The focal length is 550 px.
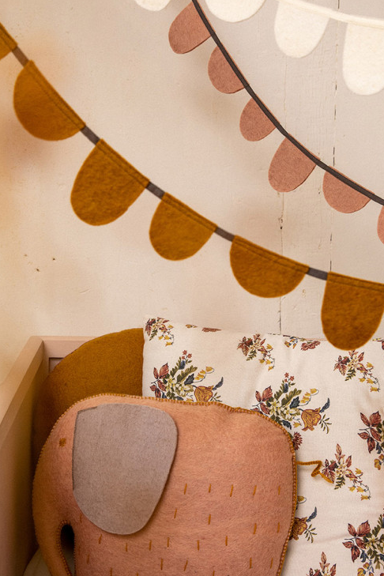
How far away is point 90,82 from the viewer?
1.05 m

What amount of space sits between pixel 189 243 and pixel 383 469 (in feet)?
1.47

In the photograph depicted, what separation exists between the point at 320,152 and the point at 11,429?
735 millimetres

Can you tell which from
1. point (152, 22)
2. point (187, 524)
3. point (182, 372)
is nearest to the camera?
point (187, 524)

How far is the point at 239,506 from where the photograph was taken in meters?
0.74

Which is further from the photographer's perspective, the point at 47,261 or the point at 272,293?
the point at 47,261

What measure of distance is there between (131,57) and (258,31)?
0.24 m

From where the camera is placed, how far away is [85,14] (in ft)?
3.38

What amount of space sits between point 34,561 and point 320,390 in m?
0.55

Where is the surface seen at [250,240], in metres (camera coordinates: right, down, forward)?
(0.12, -0.09, 1.11)

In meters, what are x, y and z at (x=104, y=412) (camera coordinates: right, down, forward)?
(-0.13, 0.18, 0.80)

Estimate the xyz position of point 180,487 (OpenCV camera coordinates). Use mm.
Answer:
(-15, 272, 750)

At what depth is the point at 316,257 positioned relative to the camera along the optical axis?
3.62 feet

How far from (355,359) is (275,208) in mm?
375

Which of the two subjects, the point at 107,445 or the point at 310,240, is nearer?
the point at 107,445

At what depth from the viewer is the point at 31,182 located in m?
1.08

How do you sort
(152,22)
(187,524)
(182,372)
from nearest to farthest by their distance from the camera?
1. (187,524)
2. (182,372)
3. (152,22)

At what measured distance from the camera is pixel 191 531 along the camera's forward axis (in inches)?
29.1

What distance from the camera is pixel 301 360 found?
86cm

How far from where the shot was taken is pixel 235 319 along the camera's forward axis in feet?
3.75

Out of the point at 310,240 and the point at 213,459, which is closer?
the point at 213,459

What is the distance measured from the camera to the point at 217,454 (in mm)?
755

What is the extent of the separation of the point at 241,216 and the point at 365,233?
25 cm
